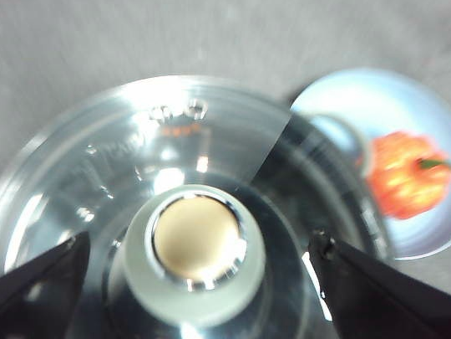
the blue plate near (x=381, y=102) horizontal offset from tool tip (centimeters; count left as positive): -21
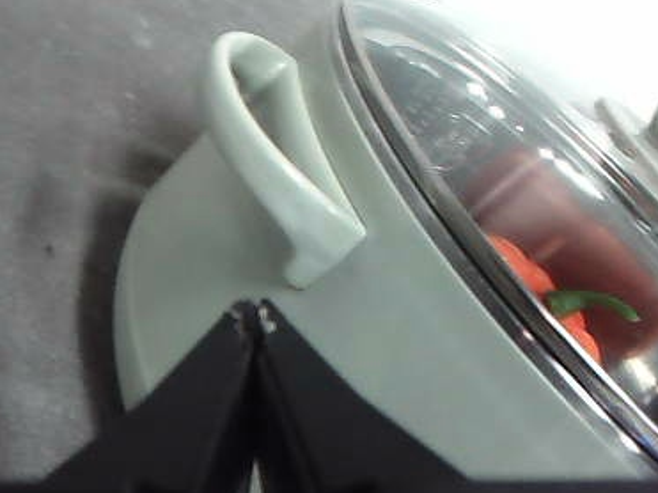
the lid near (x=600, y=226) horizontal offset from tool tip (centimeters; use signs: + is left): -14
